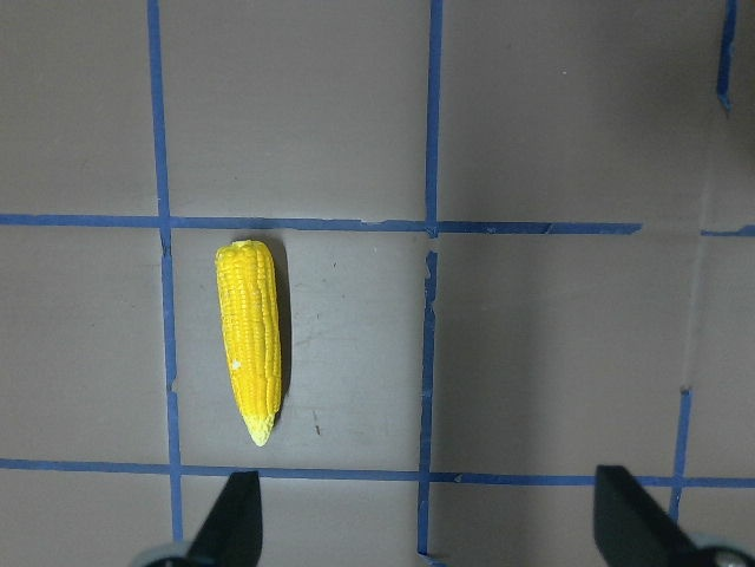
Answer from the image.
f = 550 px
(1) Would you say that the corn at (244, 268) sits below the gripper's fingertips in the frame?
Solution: No
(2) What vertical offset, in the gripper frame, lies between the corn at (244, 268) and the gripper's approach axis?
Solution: 1.5 in up
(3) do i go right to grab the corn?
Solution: No
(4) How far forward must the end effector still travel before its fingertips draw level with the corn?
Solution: About 11.9 in
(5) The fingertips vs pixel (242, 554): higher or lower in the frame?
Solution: Higher
